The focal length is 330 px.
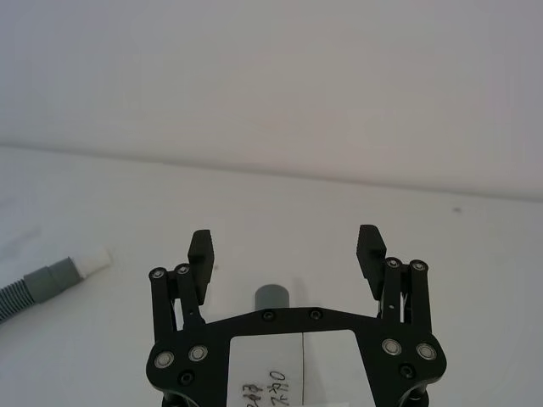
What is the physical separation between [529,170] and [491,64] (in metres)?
0.136

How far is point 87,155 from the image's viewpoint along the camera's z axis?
43.2 centimetres

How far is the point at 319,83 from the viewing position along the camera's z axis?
0.343m

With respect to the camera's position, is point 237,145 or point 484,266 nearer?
point 484,266

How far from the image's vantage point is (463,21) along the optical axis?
0.939ft

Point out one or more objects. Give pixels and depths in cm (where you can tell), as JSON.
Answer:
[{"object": "pipe", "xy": [274, 298]}, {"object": "white bench", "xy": [110, 194], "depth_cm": 36.6}, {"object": "ribbed grey hose", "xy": [33, 287], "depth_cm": 25.8}, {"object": "handwritten label", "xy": [284, 373]}]

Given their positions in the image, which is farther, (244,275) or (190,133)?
(190,133)

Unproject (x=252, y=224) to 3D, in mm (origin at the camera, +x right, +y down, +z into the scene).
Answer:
(-20, 20, 328)

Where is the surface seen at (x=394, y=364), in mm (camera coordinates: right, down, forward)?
(37, 49, 101)

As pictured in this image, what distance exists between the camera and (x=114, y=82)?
0.381m

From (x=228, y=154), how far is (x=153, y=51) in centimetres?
14.0

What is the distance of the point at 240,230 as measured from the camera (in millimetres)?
322

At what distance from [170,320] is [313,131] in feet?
0.965

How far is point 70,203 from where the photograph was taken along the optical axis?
35.4 centimetres

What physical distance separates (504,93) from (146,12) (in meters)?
0.359

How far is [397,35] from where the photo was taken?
302 mm

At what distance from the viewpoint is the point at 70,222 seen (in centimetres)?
33.2
